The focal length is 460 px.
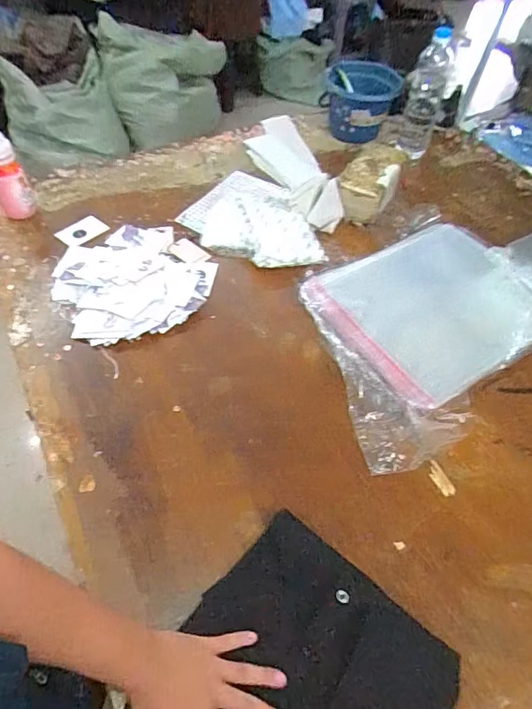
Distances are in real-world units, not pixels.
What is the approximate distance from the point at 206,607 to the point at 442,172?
1034mm

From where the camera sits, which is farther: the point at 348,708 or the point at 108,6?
the point at 108,6

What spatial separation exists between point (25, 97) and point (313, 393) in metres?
2.095

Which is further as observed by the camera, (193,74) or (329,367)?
(193,74)

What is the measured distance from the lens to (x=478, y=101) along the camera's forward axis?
7.096ft

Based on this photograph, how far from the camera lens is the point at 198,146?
1134 mm

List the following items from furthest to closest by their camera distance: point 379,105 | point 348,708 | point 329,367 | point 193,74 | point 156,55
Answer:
point 193,74 → point 156,55 → point 379,105 → point 329,367 → point 348,708

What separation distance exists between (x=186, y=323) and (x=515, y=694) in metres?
0.670

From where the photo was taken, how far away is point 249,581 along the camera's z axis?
22.00 inches

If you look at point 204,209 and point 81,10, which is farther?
point 81,10

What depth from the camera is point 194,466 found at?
656mm

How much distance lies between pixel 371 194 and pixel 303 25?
1.959 m

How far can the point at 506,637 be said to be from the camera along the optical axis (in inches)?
21.12

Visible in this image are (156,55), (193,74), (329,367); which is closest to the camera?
(329,367)

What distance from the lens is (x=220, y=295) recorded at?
85.6 centimetres

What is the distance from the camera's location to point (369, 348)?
0.772 meters

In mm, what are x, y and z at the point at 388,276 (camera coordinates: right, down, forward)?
(226, -145, 843)

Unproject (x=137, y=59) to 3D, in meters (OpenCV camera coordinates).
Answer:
(-0.563, -1.295, 2.001)

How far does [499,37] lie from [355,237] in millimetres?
1575

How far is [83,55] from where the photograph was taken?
190.5 centimetres

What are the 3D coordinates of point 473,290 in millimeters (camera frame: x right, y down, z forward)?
(370, -114, 815)

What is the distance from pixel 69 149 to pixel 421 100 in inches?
64.84

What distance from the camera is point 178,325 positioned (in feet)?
2.631
